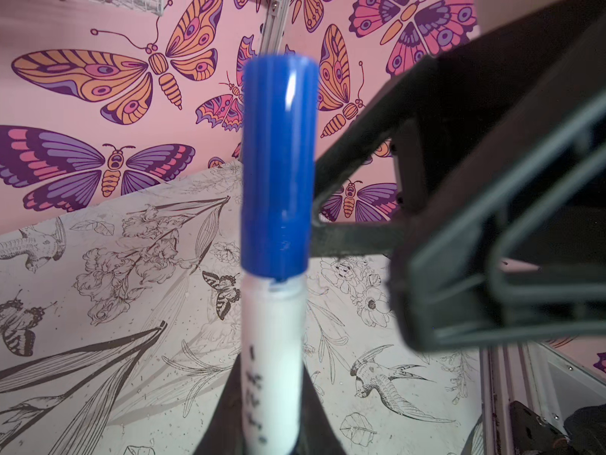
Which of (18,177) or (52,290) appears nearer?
(52,290)

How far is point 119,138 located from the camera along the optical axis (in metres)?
0.435

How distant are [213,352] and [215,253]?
6.95 inches

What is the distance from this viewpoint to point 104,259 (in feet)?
1.203

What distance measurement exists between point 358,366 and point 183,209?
42.5 cm

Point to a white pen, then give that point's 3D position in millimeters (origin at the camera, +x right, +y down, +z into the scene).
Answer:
(273, 355), at (-6, 23, 50)

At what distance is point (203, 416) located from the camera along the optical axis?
28.3 cm

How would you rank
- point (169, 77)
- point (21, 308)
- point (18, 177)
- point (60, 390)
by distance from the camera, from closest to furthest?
point (60, 390) < point (21, 308) < point (18, 177) < point (169, 77)

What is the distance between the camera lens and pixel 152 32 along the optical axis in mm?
400

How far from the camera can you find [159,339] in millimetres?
319

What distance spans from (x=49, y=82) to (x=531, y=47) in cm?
50.2

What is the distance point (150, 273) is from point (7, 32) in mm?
336

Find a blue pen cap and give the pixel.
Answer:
(279, 165)

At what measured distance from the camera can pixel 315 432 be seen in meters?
0.061

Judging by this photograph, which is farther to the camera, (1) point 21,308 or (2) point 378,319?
(2) point 378,319

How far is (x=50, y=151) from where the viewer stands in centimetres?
34.8

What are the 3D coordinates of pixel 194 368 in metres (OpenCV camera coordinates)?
(-0.140, 0.168, 0.313)

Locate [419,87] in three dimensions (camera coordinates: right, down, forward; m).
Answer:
(0.039, -0.045, 0.093)

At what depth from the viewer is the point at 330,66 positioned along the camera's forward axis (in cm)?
60.1
